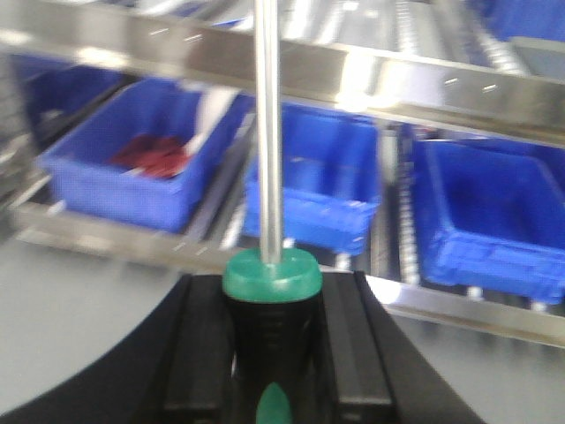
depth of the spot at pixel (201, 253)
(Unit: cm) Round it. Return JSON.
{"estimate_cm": 107}
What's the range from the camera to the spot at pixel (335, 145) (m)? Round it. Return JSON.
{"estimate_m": 1.40}
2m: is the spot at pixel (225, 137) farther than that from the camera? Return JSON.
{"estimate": false}
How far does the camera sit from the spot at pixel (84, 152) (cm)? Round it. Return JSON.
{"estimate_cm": 117}
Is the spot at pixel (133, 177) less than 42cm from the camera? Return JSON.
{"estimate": false}
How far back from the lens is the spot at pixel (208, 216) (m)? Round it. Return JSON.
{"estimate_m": 1.14}
